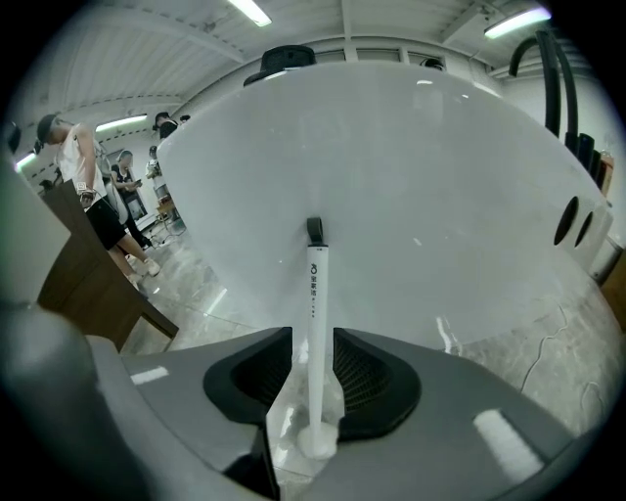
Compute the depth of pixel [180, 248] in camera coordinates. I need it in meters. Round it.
About 1.20 meters.
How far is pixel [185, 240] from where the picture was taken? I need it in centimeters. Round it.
Approximately 134 centimeters.
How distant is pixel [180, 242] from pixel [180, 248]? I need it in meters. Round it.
0.22 meters or so.
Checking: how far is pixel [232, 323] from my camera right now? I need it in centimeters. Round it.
Depth: 52 centimeters.
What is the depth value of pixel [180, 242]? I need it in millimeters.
Maybe 1336 millimeters.
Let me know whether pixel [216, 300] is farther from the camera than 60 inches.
no
